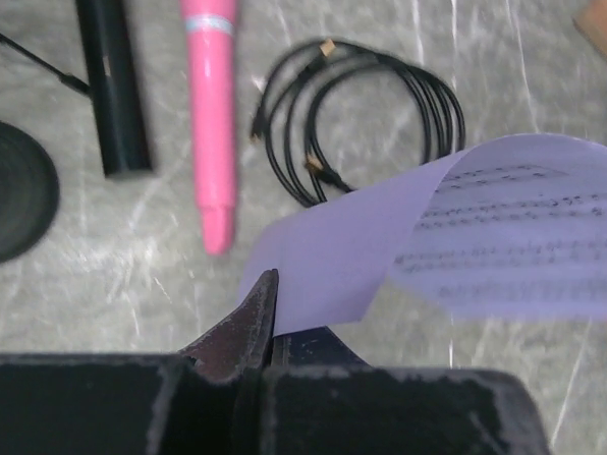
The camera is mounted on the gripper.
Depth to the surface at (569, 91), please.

43.6 cm

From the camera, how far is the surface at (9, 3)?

32.8 cm

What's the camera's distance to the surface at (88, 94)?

33.0 cm

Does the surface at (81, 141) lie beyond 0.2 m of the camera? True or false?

True

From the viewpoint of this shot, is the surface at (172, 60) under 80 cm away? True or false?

True

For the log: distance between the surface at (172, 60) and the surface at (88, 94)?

7.1 cm

